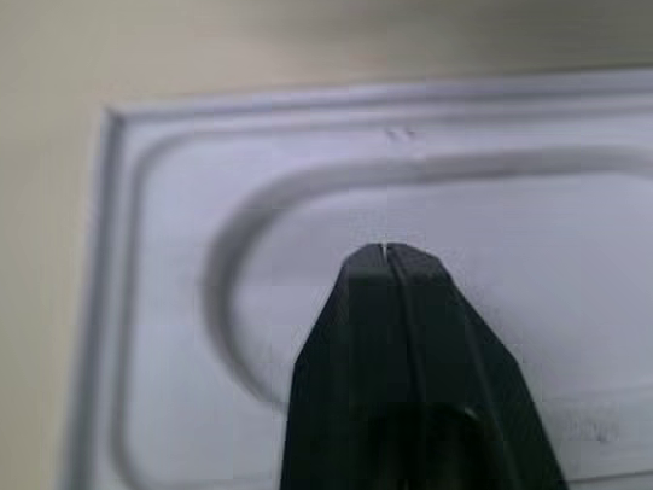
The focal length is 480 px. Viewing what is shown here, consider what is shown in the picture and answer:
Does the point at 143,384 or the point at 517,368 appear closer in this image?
the point at 517,368

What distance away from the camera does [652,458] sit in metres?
0.090

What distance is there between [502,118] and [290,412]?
9.6cm

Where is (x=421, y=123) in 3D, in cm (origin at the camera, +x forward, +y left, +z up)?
(12.2, -2.5, 3.1)

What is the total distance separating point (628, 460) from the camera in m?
0.090

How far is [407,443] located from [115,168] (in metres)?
0.096

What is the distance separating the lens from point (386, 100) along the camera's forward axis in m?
0.123

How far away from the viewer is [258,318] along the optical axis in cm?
10.5

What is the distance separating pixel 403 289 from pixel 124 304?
6.5 centimetres

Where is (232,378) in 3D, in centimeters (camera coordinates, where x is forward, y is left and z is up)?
(9.8, 1.9, -2.7)

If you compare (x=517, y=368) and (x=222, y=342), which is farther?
(x=222, y=342)

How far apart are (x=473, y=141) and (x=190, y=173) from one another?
0.235ft

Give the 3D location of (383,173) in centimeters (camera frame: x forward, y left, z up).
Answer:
(11.8, -1.4, 1.8)

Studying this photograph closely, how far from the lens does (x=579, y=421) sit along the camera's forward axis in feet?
0.304

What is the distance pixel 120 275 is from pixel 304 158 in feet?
0.167

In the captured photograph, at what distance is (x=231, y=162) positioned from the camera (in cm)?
11.9

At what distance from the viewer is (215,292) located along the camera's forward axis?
0.107m

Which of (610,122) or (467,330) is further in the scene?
(610,122)

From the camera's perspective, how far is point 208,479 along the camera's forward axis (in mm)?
90

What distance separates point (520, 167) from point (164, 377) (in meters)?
0.097

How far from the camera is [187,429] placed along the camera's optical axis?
9.4cm
